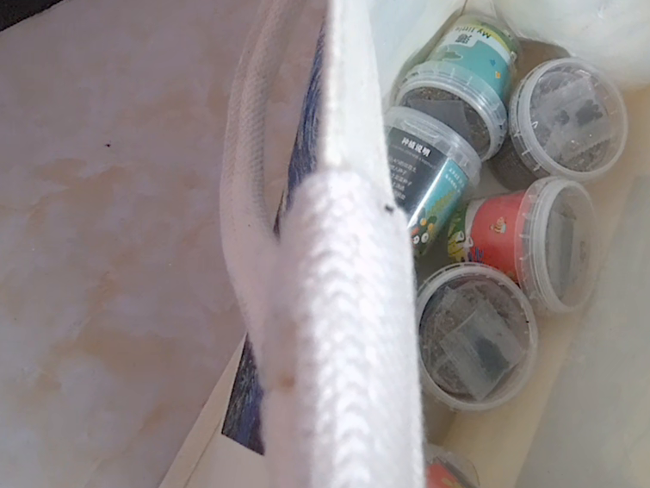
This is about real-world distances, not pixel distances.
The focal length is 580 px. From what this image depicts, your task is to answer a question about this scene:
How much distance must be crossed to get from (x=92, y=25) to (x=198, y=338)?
0.20 m

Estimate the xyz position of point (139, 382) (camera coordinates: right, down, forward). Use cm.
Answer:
(-9.9, 7.0, 32.7)

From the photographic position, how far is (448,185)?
28.9cm

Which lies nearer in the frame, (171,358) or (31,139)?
(171,358)

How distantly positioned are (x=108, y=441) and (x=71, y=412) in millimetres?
24

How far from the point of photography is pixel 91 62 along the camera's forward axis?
0.37 meters

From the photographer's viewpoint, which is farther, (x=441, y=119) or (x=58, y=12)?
(x=58, y=12)

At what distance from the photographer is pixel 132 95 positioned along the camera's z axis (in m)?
0.37

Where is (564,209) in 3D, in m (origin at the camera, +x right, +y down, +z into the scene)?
(0.123, -0.016, 0.282)

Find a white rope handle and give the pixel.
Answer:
[331,358]

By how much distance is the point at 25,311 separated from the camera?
1.092 ft

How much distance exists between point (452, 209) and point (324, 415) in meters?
0.24

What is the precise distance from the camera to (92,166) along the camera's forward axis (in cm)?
35.7

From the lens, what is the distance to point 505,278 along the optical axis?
282mm

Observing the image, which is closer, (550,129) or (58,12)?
(550,129)

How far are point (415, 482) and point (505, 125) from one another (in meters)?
0.26

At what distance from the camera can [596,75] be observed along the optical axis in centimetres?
29.4

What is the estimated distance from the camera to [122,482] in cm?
31.4
